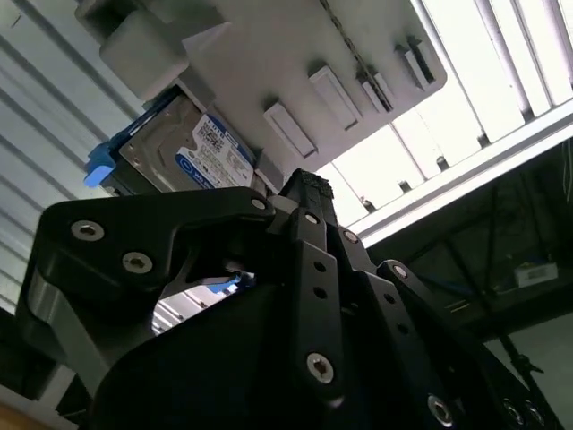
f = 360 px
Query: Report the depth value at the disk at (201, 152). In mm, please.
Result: Roughly 236 mm from the viewpoint.
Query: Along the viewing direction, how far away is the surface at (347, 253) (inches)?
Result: It's about 4.6 in away.
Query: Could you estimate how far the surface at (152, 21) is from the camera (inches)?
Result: Depth: 6.0 in.
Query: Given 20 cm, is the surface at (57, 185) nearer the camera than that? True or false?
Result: False.
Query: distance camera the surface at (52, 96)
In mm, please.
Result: 308 mm.
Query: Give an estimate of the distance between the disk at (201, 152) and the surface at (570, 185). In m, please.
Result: approx 1.444 m
